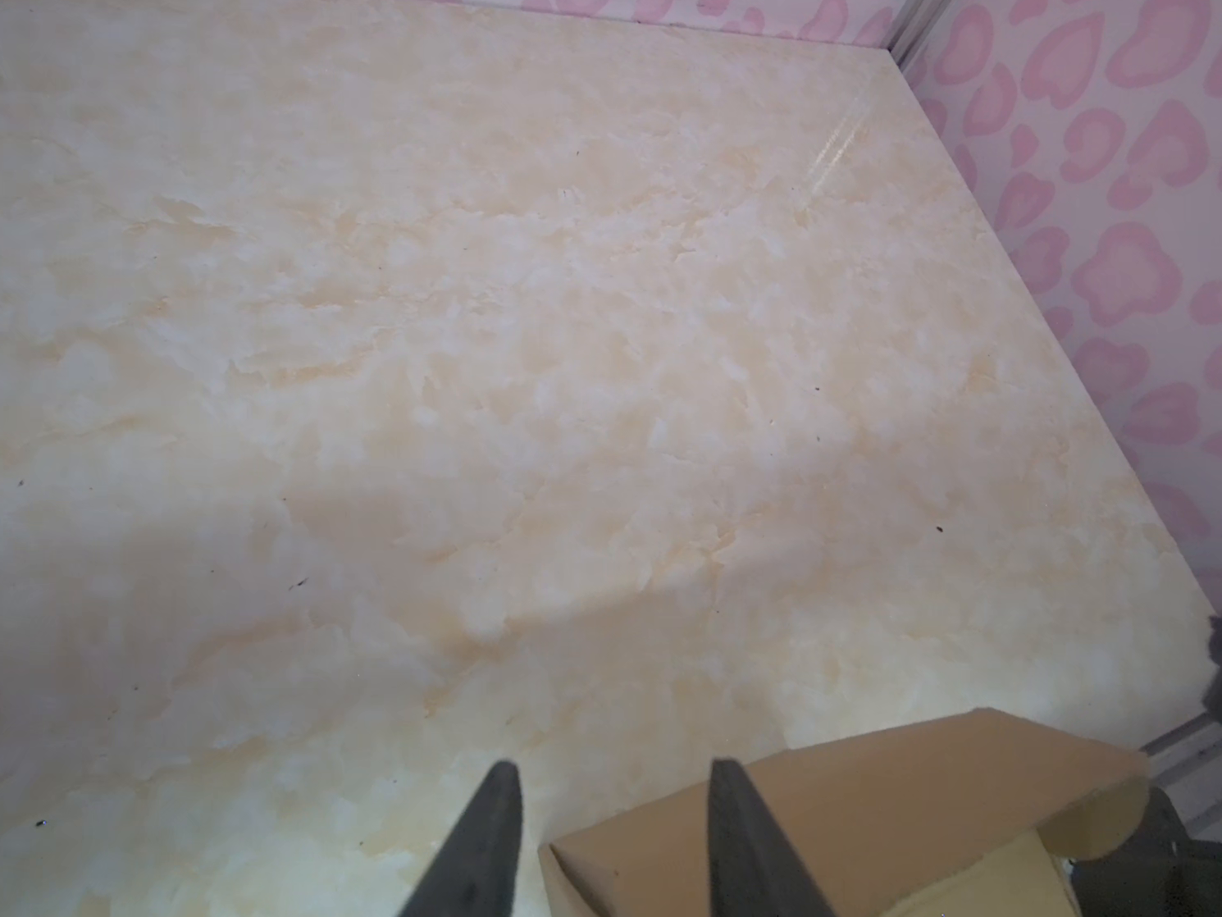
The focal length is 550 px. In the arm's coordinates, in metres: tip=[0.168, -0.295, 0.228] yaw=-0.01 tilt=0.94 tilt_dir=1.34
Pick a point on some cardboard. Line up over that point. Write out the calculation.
Cardboard: at (996, 767)
Spot straight below the gripper: (495, 763)
Gap right in the picture ~ 0.134 m
Gap up in the picture ~ 0.000 m
Picture right, in the arm's axes = (cos(yaw), sin(yaw)) = (cos(-0.01), sin(-0.01)) = (1.000, -0.010)
Picture up, in the arm's axes = (-sin(yaw), cos(yaw)) = (0.010, 1.000)
Move = gap right * picture right + gap up * picture up = 0.134 * (1.000, -0.010) + 0.000 * (0.010, 1.000) = (0.134, -0.001) m
Target = tip + move = (0.168, -0.295) + (0.134, -0.001) = (0.302, -0.296) m
Length of the move = sqrt(0.134**2 + (-0.001)**2) = 0.134 m
Already lined up (within 0.02 m)? 0.134 >= 0.02, so no
